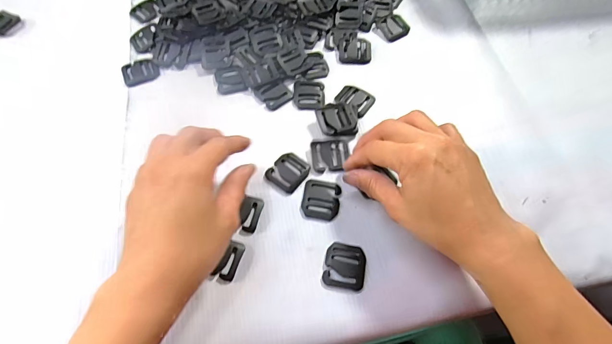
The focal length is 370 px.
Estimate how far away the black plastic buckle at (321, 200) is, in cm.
31.1
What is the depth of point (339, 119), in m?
0.340
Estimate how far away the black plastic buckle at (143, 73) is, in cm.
38.1
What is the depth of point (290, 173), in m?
0.321
